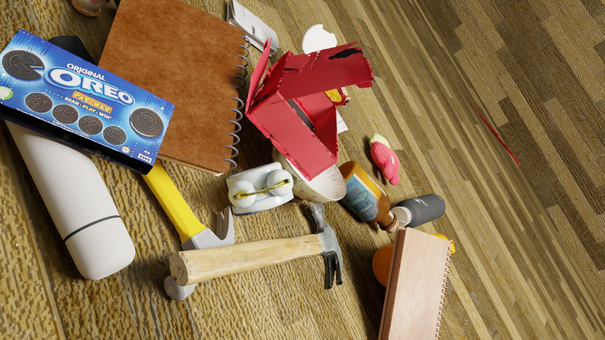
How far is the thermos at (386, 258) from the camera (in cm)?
82.7
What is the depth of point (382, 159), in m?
0.961
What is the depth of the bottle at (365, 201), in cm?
80.2
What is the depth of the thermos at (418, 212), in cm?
94.5
